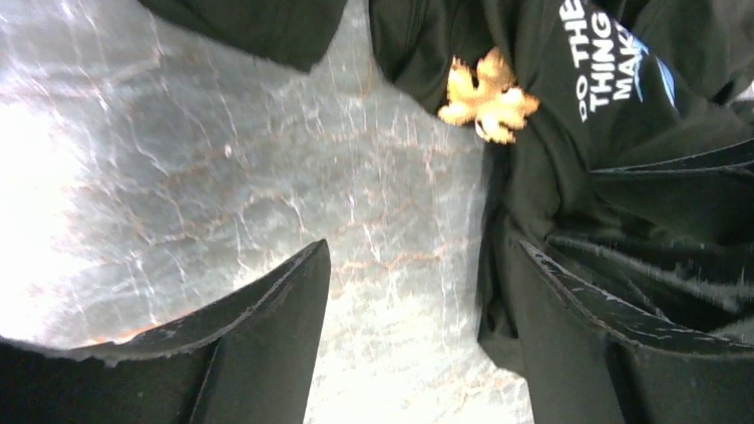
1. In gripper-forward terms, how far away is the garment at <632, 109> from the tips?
10.2 centimetres.
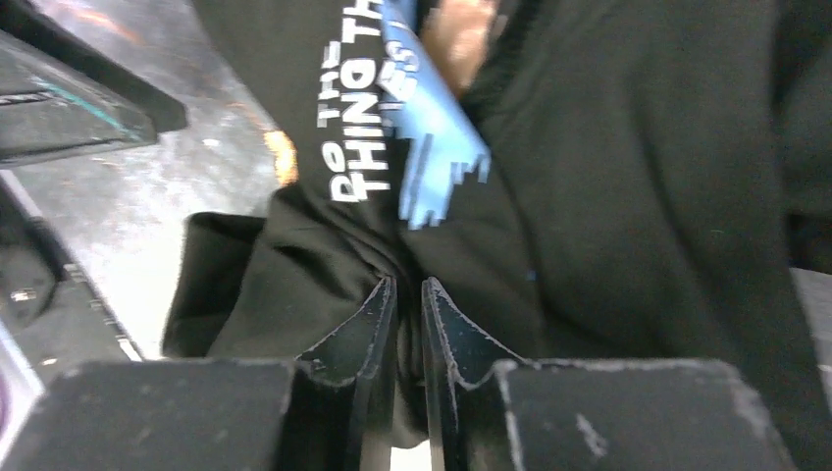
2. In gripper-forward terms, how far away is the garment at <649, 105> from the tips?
5.1 centimetres.
